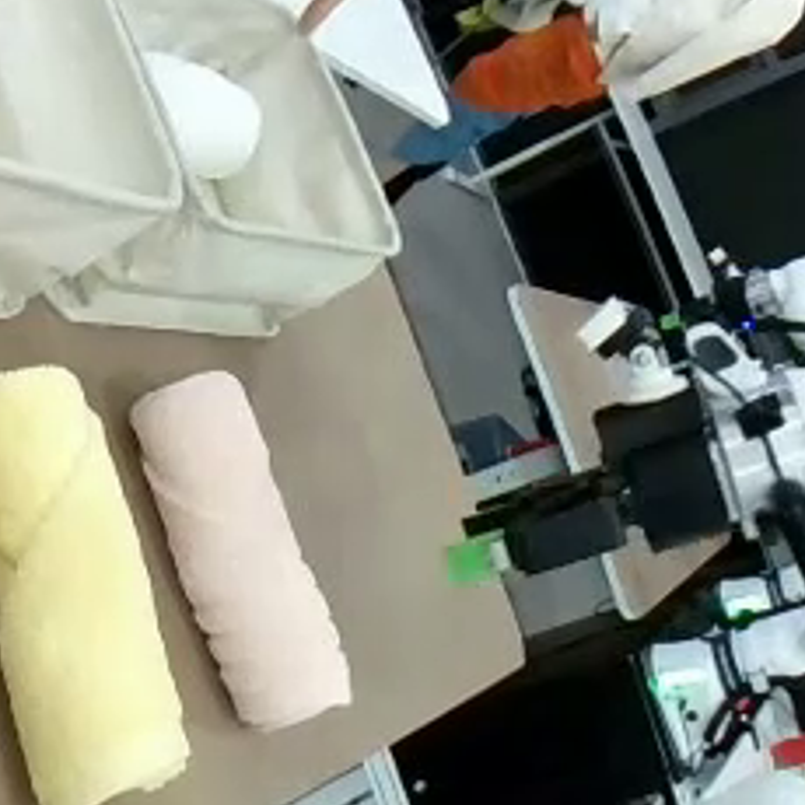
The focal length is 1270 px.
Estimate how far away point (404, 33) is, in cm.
165.4
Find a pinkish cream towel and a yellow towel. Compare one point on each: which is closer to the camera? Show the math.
Pinkish cream towel: pixel (246, 582), depth ≈ 74.4 cm
Yellow towel: pixel (29, 463), depth ≈ 58.6 cm
Comparison: 58.6 < 74.4
Closer: yellow towel
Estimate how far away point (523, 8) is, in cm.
314.4
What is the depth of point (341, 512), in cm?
97.9
